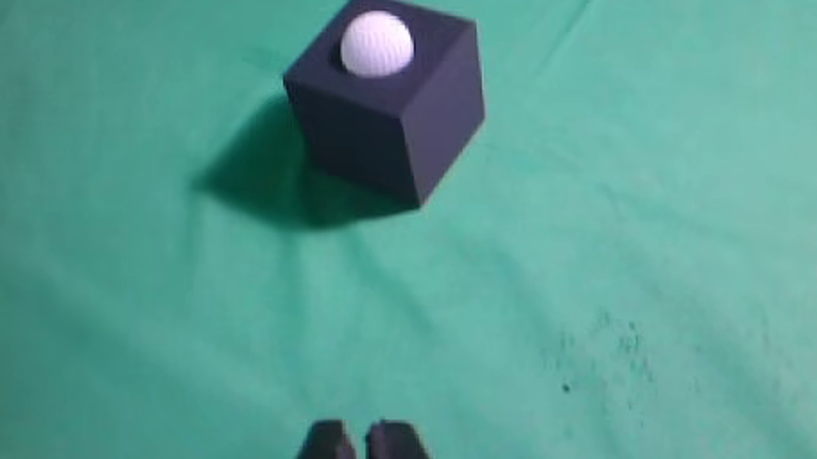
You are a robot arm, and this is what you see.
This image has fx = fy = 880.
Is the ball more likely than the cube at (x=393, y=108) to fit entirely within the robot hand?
Yes.
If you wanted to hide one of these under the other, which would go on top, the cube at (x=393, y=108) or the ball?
The cube.
